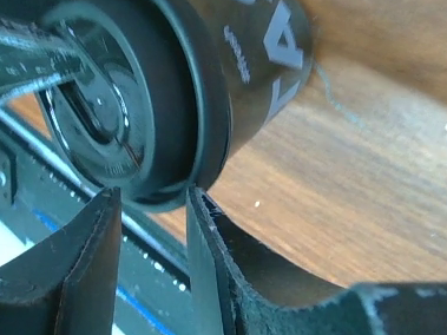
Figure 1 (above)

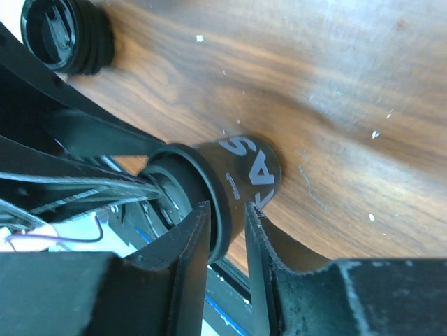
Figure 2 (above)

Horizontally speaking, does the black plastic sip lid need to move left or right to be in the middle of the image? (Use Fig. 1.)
right
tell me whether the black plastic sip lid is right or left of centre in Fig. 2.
left
